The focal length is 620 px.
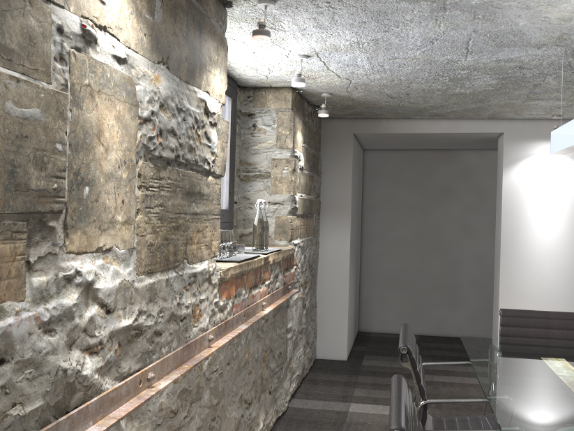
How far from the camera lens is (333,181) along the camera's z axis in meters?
5.50

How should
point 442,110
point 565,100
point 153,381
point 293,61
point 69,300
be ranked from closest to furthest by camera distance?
point 69,300 → point 153,381 → point 293,61 → point 565,100 → point 442,110

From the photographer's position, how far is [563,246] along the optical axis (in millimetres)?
5132

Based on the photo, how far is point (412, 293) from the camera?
22.0 feet

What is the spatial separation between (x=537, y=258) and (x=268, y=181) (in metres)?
2.51

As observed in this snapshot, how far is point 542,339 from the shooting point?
3.08m

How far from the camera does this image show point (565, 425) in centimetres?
178

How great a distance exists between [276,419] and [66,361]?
2707 millimetres

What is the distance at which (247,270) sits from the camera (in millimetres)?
2936

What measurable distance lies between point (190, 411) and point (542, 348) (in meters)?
1.65

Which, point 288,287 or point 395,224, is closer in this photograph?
point 288,287

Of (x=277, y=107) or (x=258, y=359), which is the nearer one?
(x=258, y=359)

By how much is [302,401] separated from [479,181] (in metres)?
3.44

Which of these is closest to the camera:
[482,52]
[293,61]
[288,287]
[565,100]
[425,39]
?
[425,39]

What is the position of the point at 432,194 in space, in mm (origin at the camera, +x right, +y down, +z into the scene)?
(1585, -227, 6662)

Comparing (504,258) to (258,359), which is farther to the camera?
(504,258)

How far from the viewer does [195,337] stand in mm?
2258

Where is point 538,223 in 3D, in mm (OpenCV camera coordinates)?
(2132, 71, 5171)

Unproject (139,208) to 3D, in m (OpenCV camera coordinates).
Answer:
(-0.42, -0.02, 1.79)

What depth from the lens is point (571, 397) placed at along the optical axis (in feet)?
6.77

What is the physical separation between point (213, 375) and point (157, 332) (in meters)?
0.68

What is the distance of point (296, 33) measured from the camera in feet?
9.59

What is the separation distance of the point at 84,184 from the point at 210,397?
1316 millimetres
